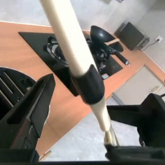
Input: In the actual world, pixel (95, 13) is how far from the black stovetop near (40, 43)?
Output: 0.561 m
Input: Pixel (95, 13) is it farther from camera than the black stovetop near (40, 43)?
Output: yes
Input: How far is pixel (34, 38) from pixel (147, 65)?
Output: 1.346 m
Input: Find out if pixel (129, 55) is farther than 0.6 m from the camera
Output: yes
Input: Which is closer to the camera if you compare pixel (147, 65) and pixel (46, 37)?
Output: pixel (46, 37)
